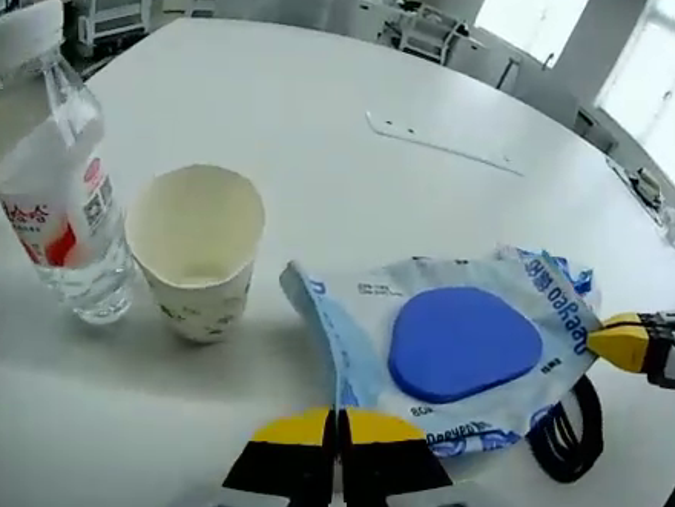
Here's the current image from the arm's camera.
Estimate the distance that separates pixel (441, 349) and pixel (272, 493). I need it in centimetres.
12.6 centimetres

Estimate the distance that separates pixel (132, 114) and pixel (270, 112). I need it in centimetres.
17.2 centimetres

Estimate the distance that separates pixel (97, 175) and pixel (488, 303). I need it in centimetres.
22.9 centimetres

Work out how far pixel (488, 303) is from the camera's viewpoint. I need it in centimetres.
Close to 19.5 centimetres.

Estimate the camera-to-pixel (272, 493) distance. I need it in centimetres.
About 6.0 centimetres from the camera.

